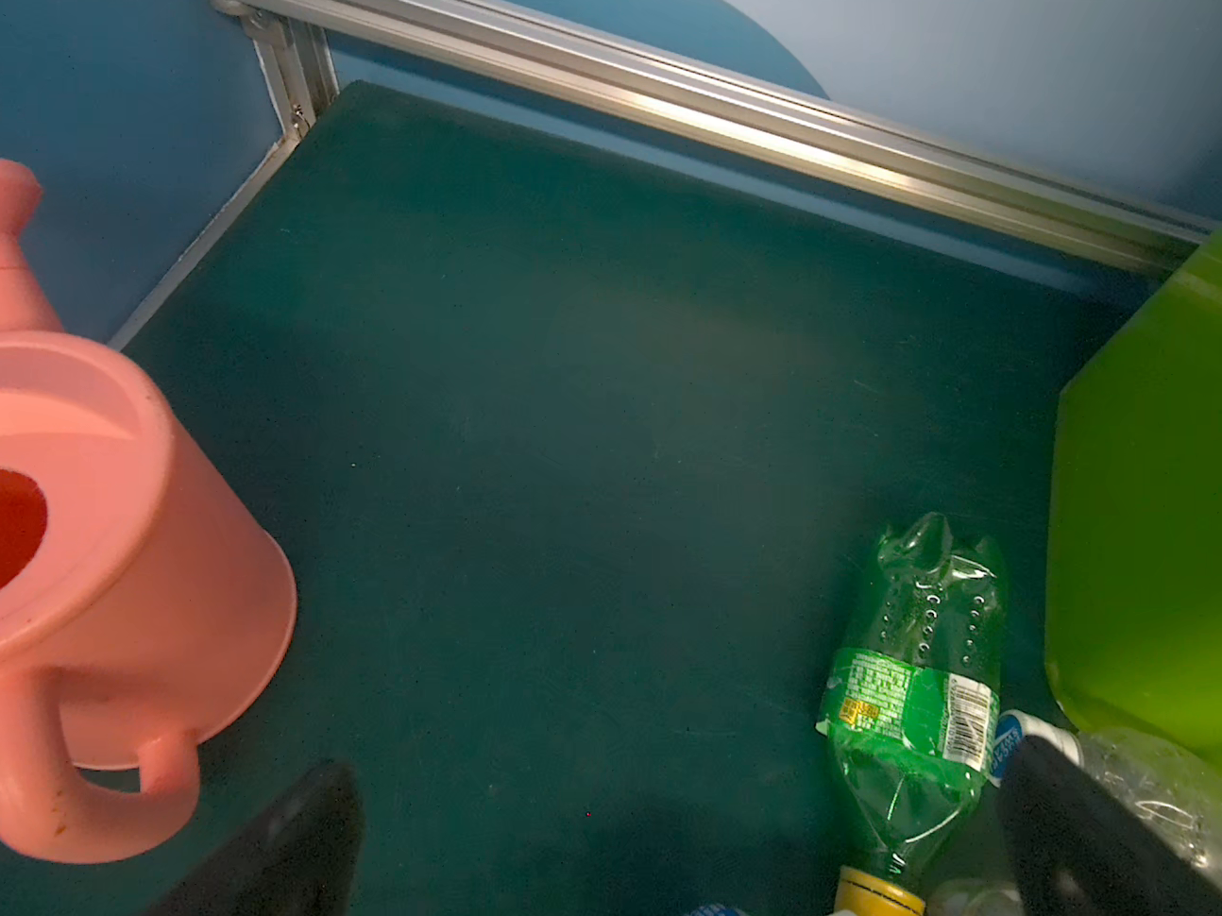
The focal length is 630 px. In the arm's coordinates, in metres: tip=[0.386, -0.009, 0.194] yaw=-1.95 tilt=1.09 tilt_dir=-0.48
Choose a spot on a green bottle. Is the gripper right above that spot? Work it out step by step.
Green bottle: at (914, 674)
Spot straight below the gripper: (568, 857)
Gap right in the picture: about 0.134 m
Gap up in the picture: about 0.058 m
Picture right, in the arm's axes = (cos(yaw), sin(yaw)) = (cos(-1.95), sin(-1.95)) = (-0.370, -0.929)
Picture up, in the arm's axes = (-sin(yaw), cos(yaw)) = (0.929, -0.370)
Move = gap right * picture right + gap up * picture up = 0.134 * (-0.370, -0.929) + 0.058 * (0.929, -0.370) = (0.004, -0.146) m
Goal = tip + move = (0.386, -0.009) + (0.004, -0.146) = (0.390, -0.155) m
Distance to move = sqrt(0.004^2 + (-0.146)^2) = 0.146 m
Lined up (within 0.02 m)? 0.146 >= 0.02, so no
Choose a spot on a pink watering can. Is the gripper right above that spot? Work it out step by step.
Pink watering can: at (22, 525)
Spot straight below the gripper: (568, 857)
Gap right in the picture: about -0.163 m
Gap up in the picture: about 0.068 m
Picture right, in the arm's axes = (cos(yaw), sin(yaw)) = (cos(-1.95), sin(-1.95)) = (-0.370, -0.929)
Picture up, in the arm's axes = (-sin(yaw), cos(yaw)) = (0.929, -0.370)
Move = gap right * picture right + gap up * picture up = -0.163 * (-0.370, -0.929) + 0.068 * (0.929, -0.370) = (0.123, 0.126) m
Goal = tip + move = (0.386, -0.009) + (0.123, 0.126) = (0.509, 0.117) m
Distance to move = sqrt(0.123^2 + 0.126^2) = 0.176 m
Lined up (within 0.02 m)? 0.176 >= 0.02, so no
